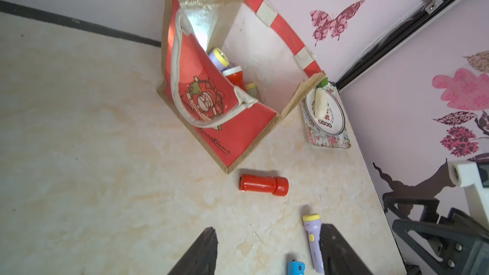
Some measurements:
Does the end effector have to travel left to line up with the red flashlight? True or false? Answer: false
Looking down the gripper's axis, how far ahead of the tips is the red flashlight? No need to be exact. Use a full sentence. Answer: Along where the gripper points, the separation between its tips and the red flashlight is 289 mm.
